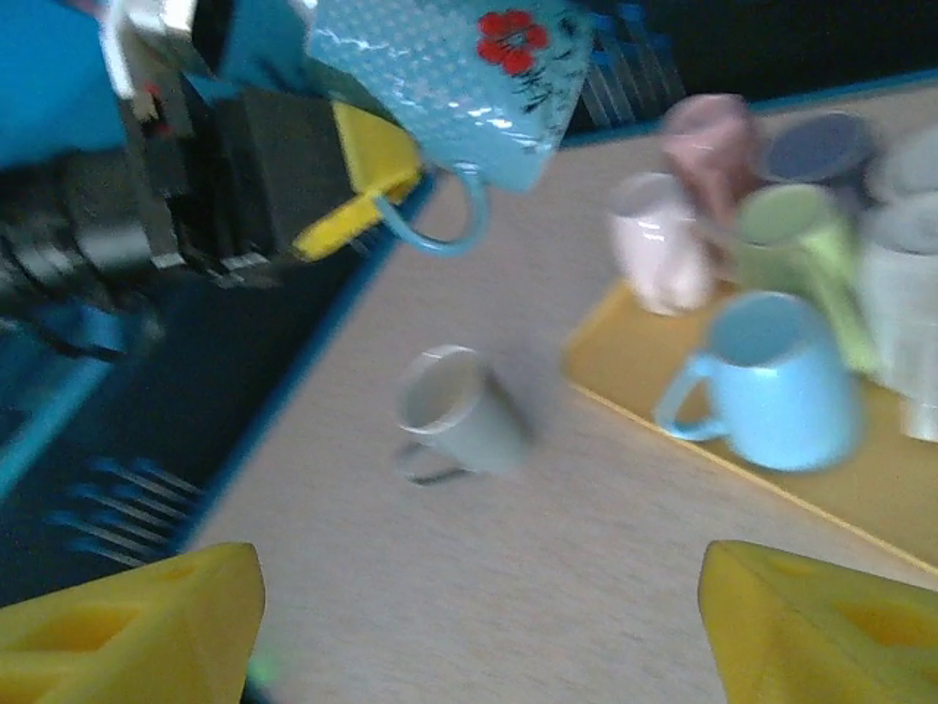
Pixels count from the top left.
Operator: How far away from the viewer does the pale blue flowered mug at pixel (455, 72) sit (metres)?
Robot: 0.216 metres
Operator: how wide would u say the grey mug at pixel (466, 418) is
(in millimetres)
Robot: 112 millimetres
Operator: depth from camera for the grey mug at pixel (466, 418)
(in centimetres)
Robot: 42.2 centimetres
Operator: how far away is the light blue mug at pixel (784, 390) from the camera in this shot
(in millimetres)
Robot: 308 millimetres
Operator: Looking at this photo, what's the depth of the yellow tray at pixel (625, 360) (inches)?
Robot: 19.4 inches
